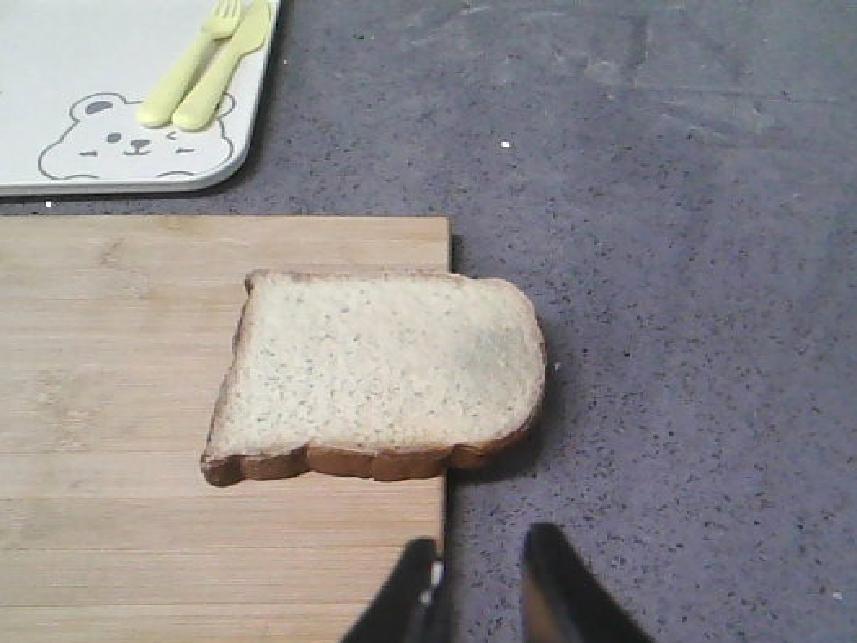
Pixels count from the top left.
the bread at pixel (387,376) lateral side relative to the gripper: left
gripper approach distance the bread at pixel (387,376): 22 centimeters
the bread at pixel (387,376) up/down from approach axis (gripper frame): 5 centimeters down
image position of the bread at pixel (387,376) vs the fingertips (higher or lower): higher
